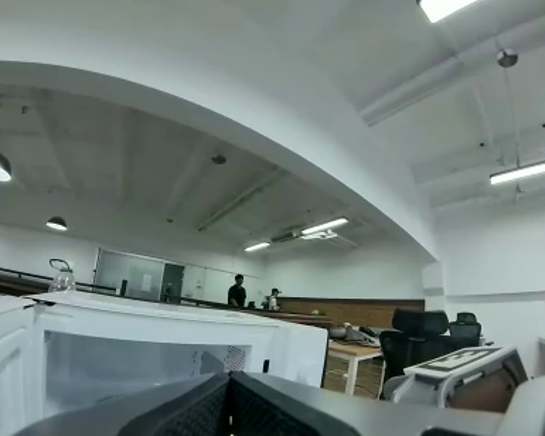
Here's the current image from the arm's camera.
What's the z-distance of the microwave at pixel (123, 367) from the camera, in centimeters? I'd say 32.3 centimeters.
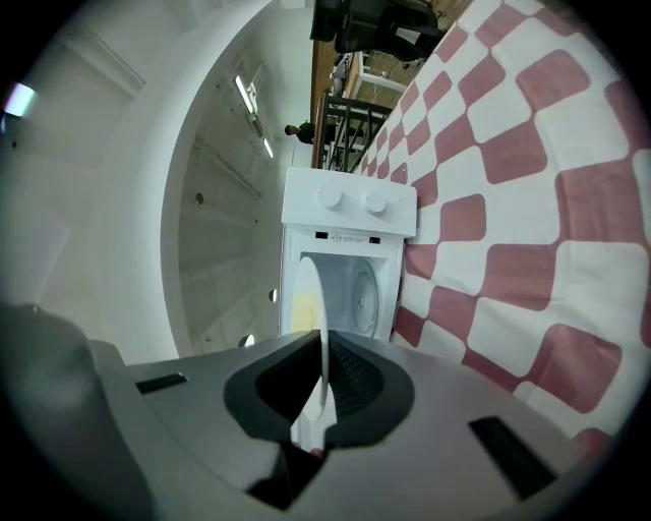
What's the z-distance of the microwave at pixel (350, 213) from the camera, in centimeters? I'd say 24.6 centimeters.
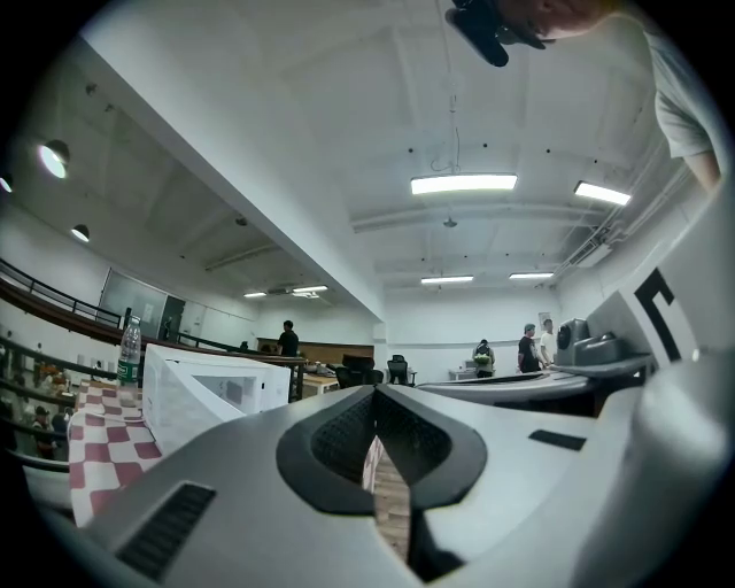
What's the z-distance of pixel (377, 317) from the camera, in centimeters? I'd say 465.8 centimeters.
